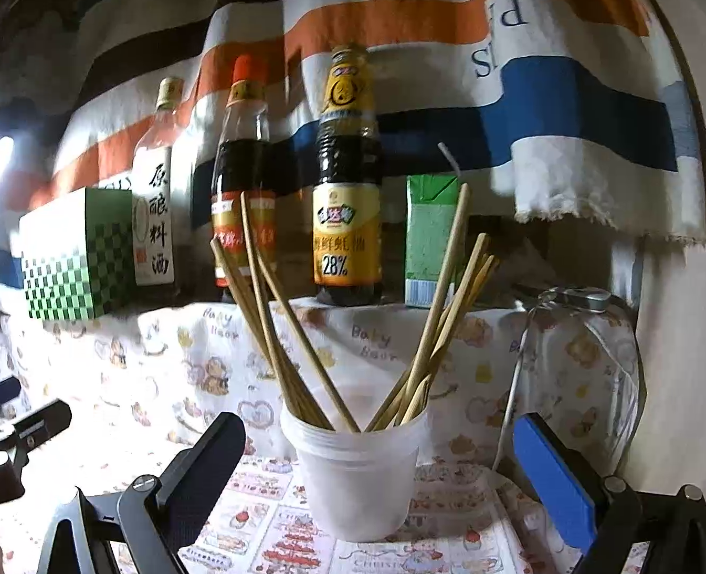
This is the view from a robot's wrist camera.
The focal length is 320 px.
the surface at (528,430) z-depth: 8.5 cm
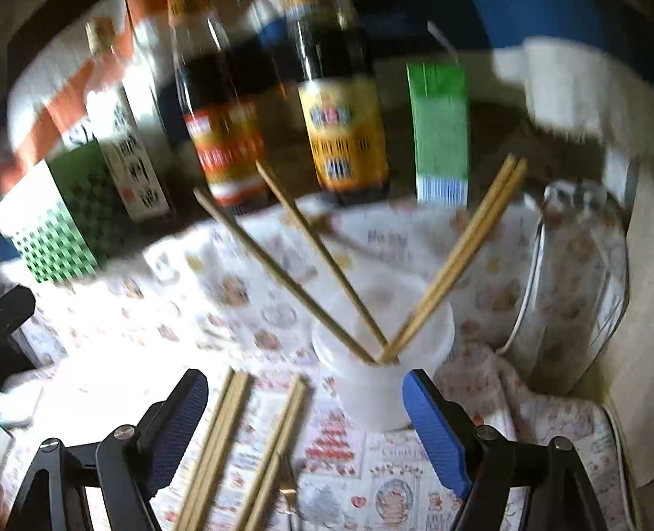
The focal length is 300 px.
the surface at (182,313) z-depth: 29.5 cm
